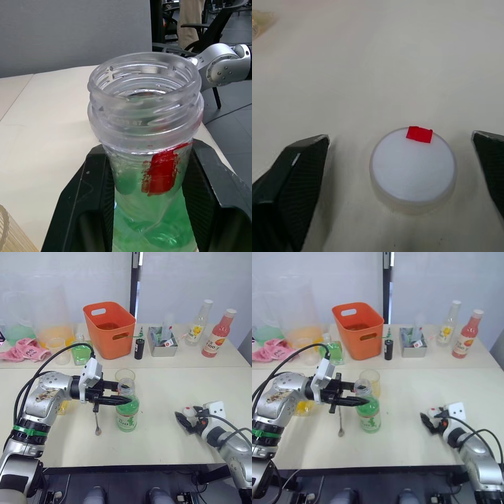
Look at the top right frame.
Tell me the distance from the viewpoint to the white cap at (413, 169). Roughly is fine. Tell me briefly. 3 inches, roughly.
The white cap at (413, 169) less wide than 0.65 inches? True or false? false
